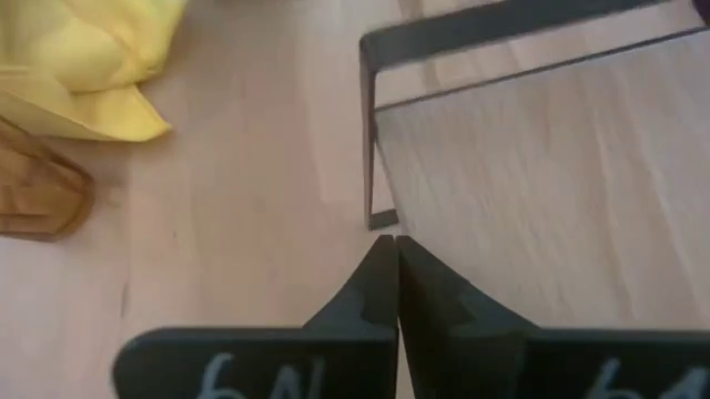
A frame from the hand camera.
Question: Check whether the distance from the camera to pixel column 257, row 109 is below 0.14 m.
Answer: No

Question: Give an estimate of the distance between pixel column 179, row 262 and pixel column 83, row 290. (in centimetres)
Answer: 6.6 cm

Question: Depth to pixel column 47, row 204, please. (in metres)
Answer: 0.248 m

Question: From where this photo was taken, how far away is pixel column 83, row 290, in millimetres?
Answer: 244 mm

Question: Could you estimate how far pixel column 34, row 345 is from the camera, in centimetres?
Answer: 23.4 cm

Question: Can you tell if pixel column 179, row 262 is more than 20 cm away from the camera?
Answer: Yes

